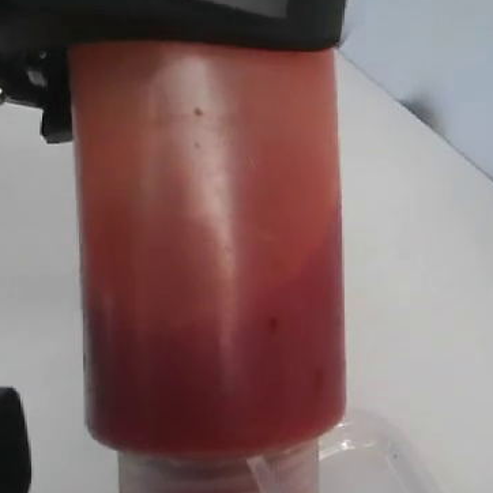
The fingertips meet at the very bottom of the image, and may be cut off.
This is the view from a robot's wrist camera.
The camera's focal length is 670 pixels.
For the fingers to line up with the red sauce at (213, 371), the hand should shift 1.2 centimeters left.
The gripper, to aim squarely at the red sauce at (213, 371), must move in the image up.
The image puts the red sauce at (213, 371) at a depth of 10.9 centimeters.
